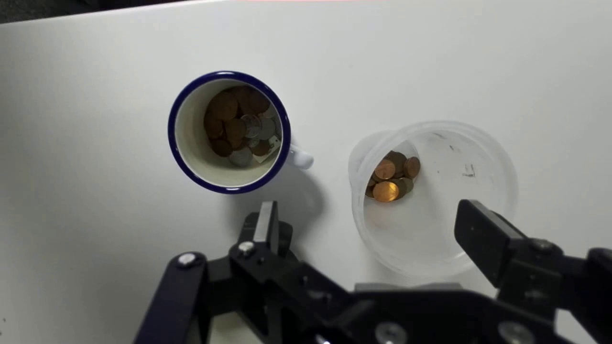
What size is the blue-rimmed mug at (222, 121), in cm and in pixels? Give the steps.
Physical size ≈ 9.0 cm
Endpoints: (198, 78), (259, 187)
Apparent size = √((259 − 198)² + (187 − 78)²) = 125 px
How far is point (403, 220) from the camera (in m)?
0.358
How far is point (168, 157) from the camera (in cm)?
33.6
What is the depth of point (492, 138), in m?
0.346
